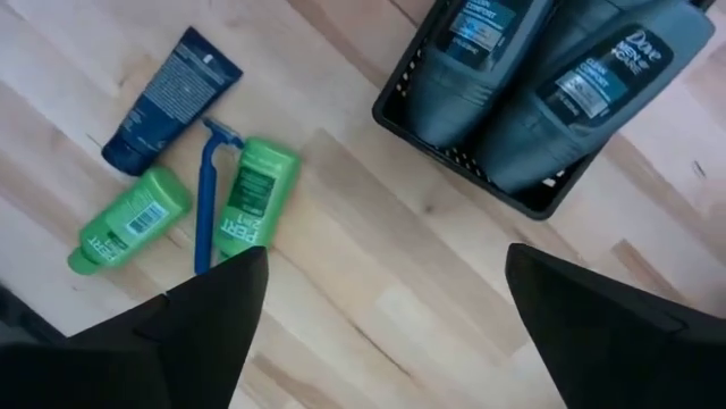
Could the gripper sweep through the whole left half of the photo and hit the black flat tube at <170, 97>?
A. no
B. yes
B. yes

If the image were mistakenly rotated a full 360 degrees, which side of centre would the black flat tube at <170, 97> land on, left or right?
A. left
B. right
A. left

